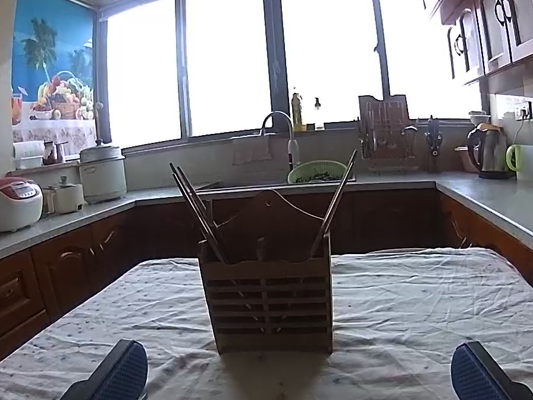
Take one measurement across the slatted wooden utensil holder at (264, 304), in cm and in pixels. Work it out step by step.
Physical span ≈ 14.0 cm
Edges: (206, 300), (331, 293)
Span in the image = sqrt((331 - 206)^2 + (300 - 293)^2) = 125 px
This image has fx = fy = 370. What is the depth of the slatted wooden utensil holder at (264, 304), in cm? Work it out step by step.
Depth = focal length * physical span / span in the image = 370 * 14.0 / 125 = 41.4 cm
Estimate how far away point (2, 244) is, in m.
0.918
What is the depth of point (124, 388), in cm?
8.8
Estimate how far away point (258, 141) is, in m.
2.046
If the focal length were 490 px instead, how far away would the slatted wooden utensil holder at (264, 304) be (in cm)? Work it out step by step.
Depth = focal length * physical span / span in the image = 490 * 14.0 / 125 = 54.9 cm
